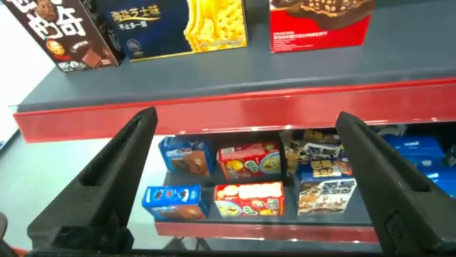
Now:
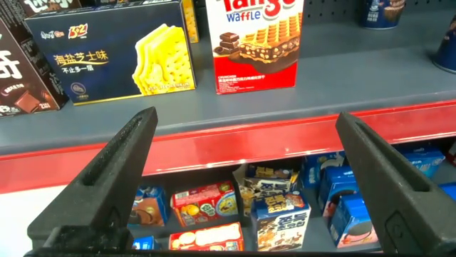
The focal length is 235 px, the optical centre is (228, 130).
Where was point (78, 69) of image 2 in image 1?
[133, 25]
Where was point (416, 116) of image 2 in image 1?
out of view
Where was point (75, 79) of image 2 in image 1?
[130, 36]
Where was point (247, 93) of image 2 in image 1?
[305, 52]
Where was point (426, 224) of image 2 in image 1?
on the gripper
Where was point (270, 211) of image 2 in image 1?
[315, 175]
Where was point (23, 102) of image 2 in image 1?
[88, 58]
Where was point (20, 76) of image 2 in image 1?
[84, 33]
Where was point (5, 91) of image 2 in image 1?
[73, 47]
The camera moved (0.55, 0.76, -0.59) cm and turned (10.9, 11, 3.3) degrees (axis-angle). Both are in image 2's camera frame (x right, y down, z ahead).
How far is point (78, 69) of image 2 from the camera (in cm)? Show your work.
Same point in image 1: (133, 25)
Lens distortion: small
Corrected for the turn = (133, 25) rotated by (-10.9, -11, -3.3) degrees = (79, 74)
Shift in y = 74 − 69 = 5 px, too small to triangulate
Depth ≈ 28.3 cm
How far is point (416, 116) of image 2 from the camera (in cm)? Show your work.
Same point in image 1: out of view, so can't triangulate
Depth ≈ 25.6 cm
